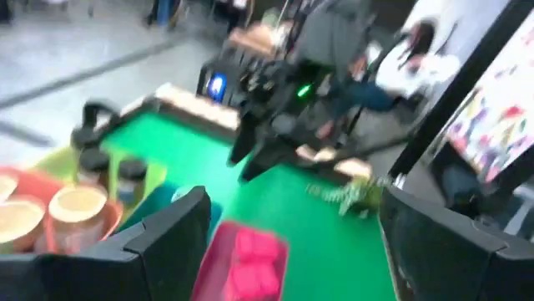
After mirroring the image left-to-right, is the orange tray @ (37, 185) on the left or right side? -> Right
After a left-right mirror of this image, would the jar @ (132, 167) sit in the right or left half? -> Right
